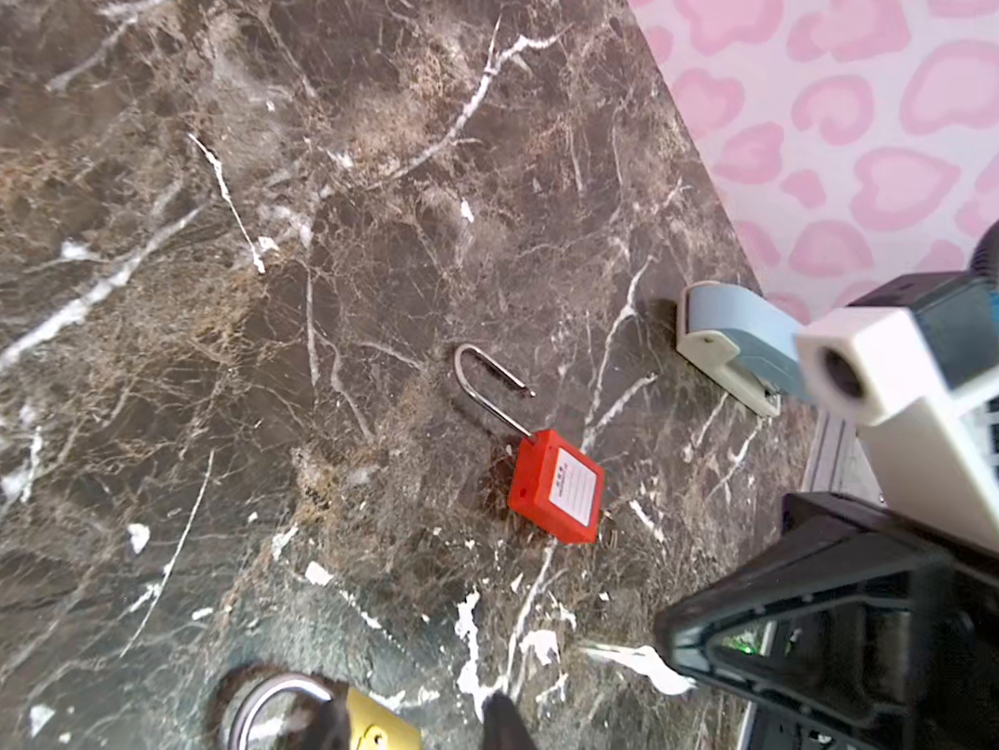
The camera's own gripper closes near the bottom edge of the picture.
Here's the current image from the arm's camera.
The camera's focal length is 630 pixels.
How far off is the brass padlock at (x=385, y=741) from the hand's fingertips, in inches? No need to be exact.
Close to 6 in.
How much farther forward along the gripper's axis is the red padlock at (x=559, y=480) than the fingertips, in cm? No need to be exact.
The red padlock at (x=559, y=480): 19 cm.
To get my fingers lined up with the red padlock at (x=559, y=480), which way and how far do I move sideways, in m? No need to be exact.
My estimate is 0.08 m right.
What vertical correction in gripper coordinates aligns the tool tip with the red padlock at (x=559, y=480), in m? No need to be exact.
The gripper should go 0.09 m down.
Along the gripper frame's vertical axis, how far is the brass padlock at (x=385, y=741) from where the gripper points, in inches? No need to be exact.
Shift 5 in down.
